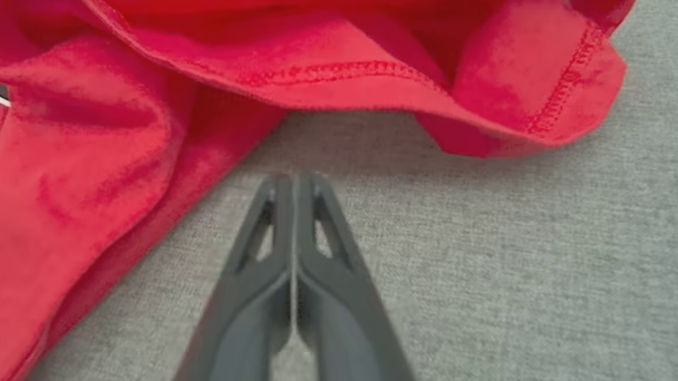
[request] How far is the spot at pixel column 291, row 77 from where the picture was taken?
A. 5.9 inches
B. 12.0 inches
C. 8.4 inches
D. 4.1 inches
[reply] A
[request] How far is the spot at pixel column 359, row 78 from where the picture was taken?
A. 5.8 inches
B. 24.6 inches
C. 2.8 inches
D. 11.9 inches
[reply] A
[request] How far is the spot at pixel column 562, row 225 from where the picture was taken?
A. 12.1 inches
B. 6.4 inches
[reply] B
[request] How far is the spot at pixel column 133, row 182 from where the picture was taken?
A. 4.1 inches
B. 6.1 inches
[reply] B
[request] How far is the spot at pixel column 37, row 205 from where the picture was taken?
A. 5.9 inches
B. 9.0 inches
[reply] A
